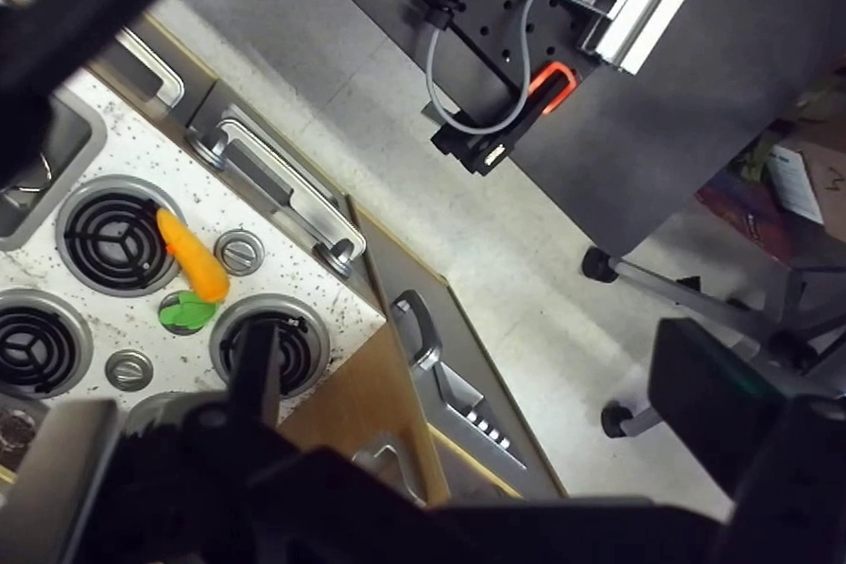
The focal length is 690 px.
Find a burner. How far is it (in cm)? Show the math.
Location: (112, 243)
Opposite edges: (112, 294), (123, 176)
Size in pixels = sqrt((123 - 112)^2 + (294 - 176)^2) = 119 px
Physical size: about 12.8 cm
Distance from the camera = focal length * physical size / size in pixels = 690 * 12.8 / 119 = 74.2 cm
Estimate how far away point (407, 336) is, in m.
0.809
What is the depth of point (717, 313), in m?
1.357
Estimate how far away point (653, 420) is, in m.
1.411
